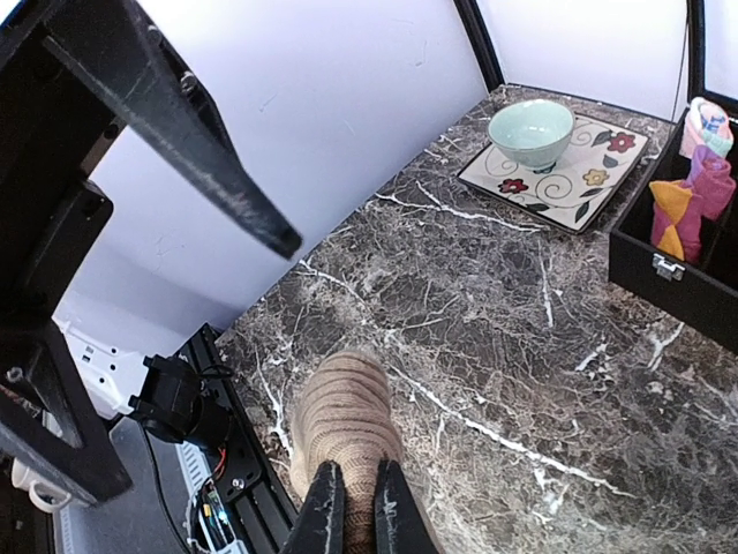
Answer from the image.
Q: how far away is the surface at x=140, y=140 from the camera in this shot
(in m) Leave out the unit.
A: 0.462
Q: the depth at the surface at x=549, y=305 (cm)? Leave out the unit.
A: 37.8
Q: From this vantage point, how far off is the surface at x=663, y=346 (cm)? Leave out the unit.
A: 28.9
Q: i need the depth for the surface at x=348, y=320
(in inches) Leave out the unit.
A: 19.5
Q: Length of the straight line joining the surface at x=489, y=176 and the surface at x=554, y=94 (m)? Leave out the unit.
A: 0.253
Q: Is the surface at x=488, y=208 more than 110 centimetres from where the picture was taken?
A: No.
